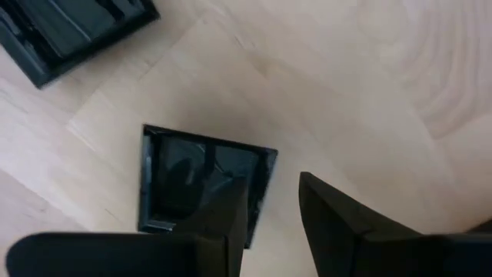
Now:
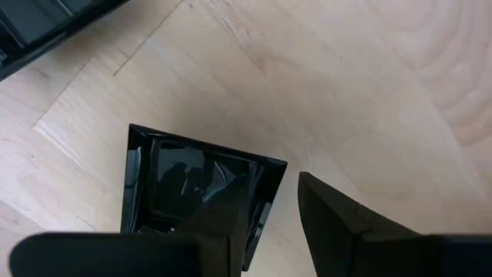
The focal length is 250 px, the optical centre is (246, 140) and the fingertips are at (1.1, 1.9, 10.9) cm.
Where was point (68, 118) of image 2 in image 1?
[94, 118]
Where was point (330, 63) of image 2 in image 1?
[319, 66]
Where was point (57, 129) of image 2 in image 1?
[85, 127]
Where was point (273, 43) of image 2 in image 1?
[272, 51]
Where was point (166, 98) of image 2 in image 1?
[181, 99]
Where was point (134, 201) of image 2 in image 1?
[147, 192]
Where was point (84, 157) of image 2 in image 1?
[107, 151]
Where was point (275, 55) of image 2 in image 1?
[273, 61]
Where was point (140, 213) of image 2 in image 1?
[153, 203]
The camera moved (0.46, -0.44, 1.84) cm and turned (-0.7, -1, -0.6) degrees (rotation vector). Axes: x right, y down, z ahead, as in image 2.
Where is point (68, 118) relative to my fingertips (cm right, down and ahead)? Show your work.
Match in image 1: (94, 118)
Lens distortion: small
With the camera's turn undone = (94, 118) rotated by (0.7, 1, 0.6) degrees = (100, 114)
Shift in x = 100 - 68 = 32 px
Pixels from centre = 100 - 246 = -146 px
Depth = (focal length * move right - pixels from centre * move ahead) / shift = (250 * 0.46 - (-146) * 1.84) / 32 = (115 - (-268.64)) / 32 = 383.64 / 32 = 12.0 cm
Right of the camera: about -8.7 cm
Down from the camera: about -1.0 cm
Offset = (right, down, depth) - fingertips = (-8.7, -1.0, 12.0) - (1.1, 1.9, 10.9) = (-9.8, -2.9, 1.1) cm
Between the fingers? no
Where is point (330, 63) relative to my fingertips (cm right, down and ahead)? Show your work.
Match in image 1: (319, 66)
Lens distortion: small
With the camera's turn undone = (319, 66) rotated by (0.7, 1, 0.6) degrees = (325, 63)
Shift in x = 325 - 330 = -5 px, too small to triangulate
Depth: about 10.5 cm
Right of the camera = (x - centre x) * depth / focal length = (330 - 246) * 10.5 / 250 = 3.5 cm
Down from the camera = (y - centre y) * depth / focal length = (63 - 140) * 10.5 / 250 = -3.2 cm
Offset = (right, down, depth) - fingertips = (3.5, -3.2, 10.5) - (1.1, 1.9, 10.9) = (2.4, -5.1, -0.4) cm
Between the fingers? no
